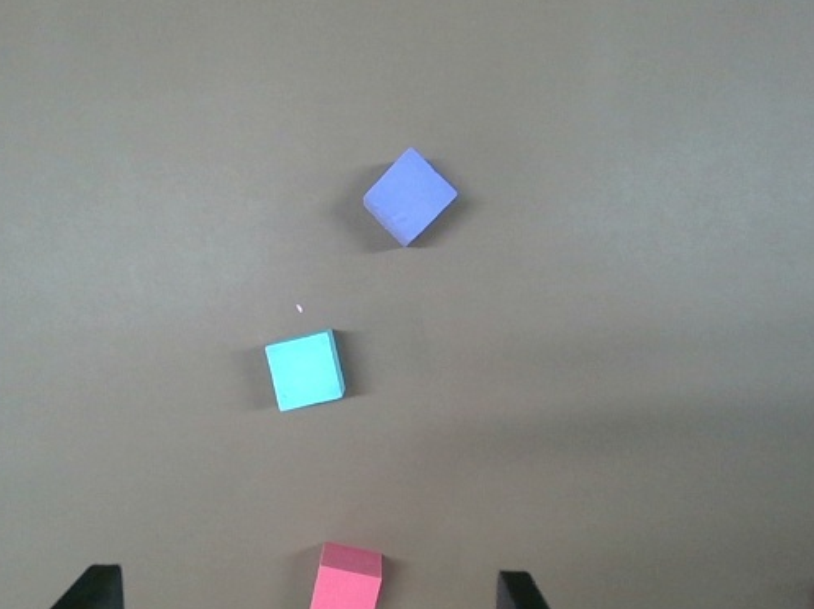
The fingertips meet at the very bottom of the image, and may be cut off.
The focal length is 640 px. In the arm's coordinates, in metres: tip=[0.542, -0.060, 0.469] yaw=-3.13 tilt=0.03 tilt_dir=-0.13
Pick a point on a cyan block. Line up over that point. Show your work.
Cyan block: at (305, 372)
Going straight down, the gripper lands at: (353, 385)
Error right in the picture ≈ -0.043 m
Error up in the picture ≈ 0.020 m
Picture right, in the arm's axes = (cos(yaw), sin(yaw)) = (cos(-3.13), sin(-3.13)) = (-1.000, -0.012)
Picture up, in the arm's axes = (-sin(yaw), cos(yaw)) = (0.012, -1.000)
Move = error right × picture right + error up × picture up = -0.043 × (-1.000, -0.012) + 0.020 × (0.012, -1.000) = (0.043, -0.019) m
New position = tip + move = (0.542, -0.060) + (0.043, -0.019) = (0.585, -0.079) m
Length of the move = √(0.043² + (-0.019)²) = 0.047 m
Lined up to begin with (within 0.02 m)? 0.047 ≥ 0.02, so no
